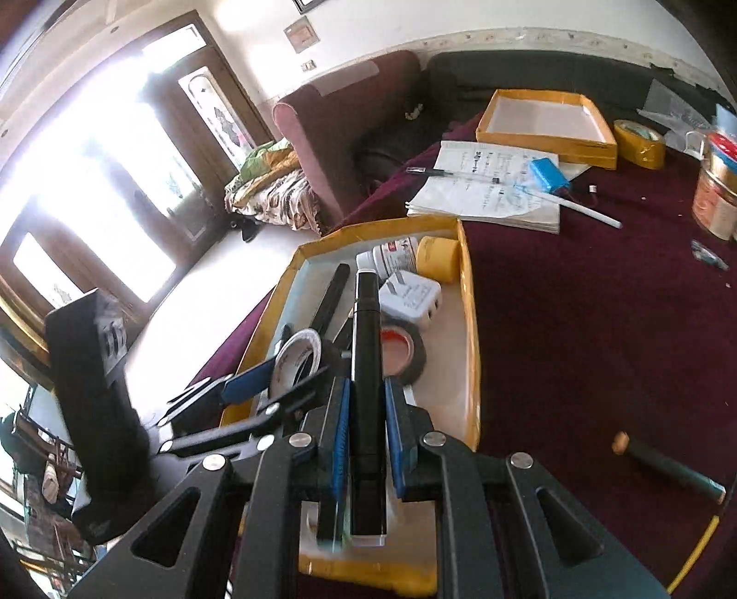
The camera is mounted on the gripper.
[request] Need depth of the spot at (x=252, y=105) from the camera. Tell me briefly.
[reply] Looks like 234.3 cm.
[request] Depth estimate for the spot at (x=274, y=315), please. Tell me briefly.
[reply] 27.6 cm from the camera.
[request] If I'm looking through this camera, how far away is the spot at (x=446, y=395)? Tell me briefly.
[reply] 19.9 cm or so.
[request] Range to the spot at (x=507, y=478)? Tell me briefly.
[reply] 6.1 cm from the camera.
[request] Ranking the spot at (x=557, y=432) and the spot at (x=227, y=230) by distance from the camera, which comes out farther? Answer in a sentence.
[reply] The spot at (x=227, y=230) is deeper.
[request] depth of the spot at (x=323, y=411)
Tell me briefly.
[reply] 9.5 cm, roughly.
